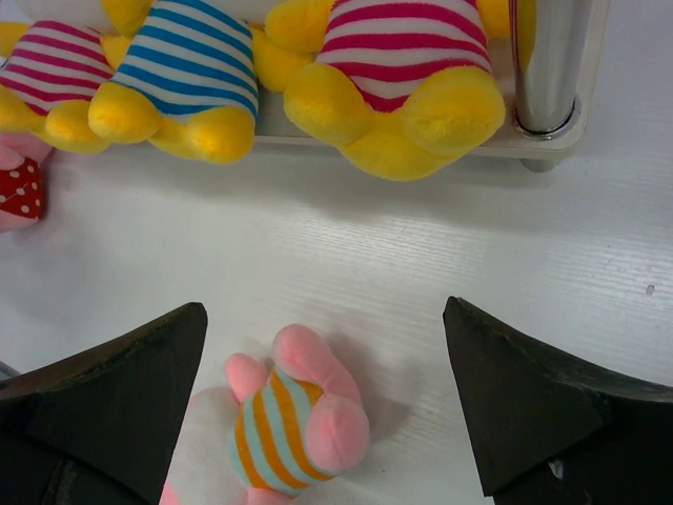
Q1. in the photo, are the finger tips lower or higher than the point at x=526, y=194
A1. lower

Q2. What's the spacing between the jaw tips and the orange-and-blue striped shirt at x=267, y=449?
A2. ~14.4 cm

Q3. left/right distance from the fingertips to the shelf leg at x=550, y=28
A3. 7.2 cm to the right

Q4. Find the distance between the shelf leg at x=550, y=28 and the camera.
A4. ~12.9 cm

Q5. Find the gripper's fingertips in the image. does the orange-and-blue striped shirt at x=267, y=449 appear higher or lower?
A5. lower

